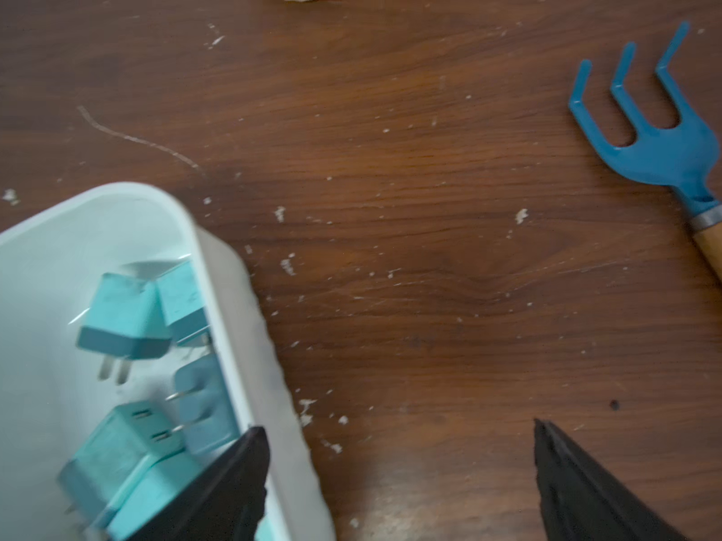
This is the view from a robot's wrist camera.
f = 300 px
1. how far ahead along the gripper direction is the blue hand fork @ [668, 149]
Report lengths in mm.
about 142 millimetres
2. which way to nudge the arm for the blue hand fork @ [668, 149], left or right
right
